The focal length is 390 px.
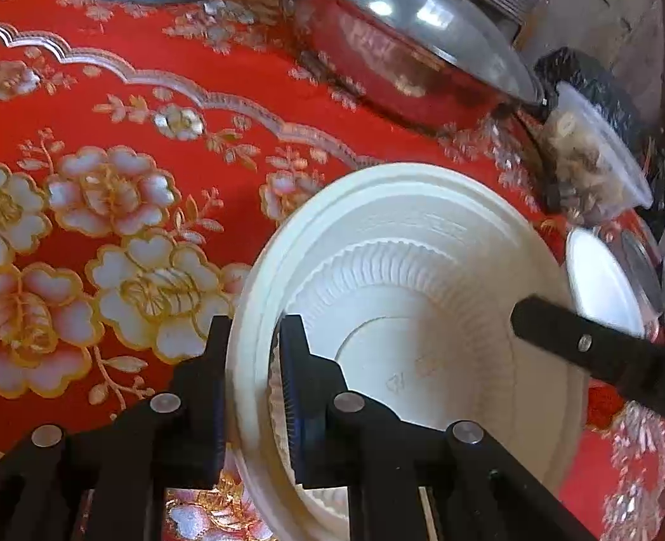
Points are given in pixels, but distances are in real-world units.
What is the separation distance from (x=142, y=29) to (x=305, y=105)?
0.455 ft

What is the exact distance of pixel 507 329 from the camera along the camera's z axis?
165mm

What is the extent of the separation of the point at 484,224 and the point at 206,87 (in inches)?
7.30

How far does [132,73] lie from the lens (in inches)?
7.82

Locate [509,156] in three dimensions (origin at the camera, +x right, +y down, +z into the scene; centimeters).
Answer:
(19.4, -11.3, 37.5)

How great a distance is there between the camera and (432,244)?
6.33 inches

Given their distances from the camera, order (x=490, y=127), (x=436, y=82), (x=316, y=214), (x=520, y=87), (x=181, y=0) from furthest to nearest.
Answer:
(x=490, y=127), (x=520, y=87), (x=181, y=0), (x=436, y=82), (x=316, y=214)

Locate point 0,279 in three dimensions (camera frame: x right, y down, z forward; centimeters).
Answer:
(-13.0, 0.8, 11.5)

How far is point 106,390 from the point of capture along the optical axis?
0.12 metres

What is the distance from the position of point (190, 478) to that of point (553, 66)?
0.82 m

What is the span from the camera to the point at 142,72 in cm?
20.3

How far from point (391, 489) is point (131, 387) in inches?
4.17

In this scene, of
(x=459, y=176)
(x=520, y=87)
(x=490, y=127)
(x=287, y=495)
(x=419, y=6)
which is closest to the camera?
(x=287, y=495)

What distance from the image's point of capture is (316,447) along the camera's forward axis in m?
0.07

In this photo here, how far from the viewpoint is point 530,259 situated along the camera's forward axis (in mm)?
157

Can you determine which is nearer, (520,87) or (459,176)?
(459,176)

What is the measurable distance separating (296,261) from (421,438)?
0.191 feet

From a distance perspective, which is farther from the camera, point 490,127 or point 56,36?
point 490,127

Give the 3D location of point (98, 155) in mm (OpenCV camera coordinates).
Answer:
(-115, -56, 162)

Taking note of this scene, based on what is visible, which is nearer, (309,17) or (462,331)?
(462,331)

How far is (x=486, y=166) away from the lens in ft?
1.10

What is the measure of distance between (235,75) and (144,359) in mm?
199

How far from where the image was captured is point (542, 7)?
65.1 centimetres
